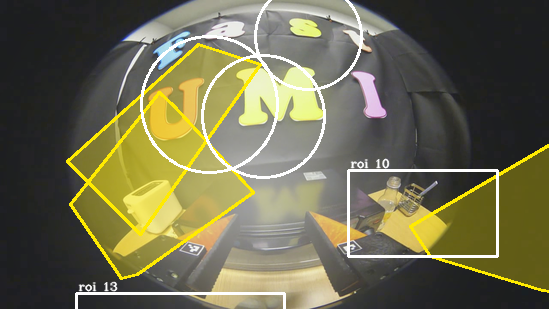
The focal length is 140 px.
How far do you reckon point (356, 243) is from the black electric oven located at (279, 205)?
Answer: ~14.7 centimeters
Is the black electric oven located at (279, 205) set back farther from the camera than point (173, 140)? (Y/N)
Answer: N.
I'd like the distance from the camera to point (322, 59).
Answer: Somewhere near 47.1 centimeters.
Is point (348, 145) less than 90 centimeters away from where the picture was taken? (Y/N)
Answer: Y.
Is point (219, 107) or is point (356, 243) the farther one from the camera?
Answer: Point (219, 107) is further.
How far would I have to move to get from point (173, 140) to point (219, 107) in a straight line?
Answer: About 25.3 centimeters.
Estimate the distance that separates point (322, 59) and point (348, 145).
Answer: About 49.0 centimeters, straight-line.
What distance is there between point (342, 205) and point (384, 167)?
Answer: approx 63.1 centimeters
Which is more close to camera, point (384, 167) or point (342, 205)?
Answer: Point (342, 205), by the look of it.
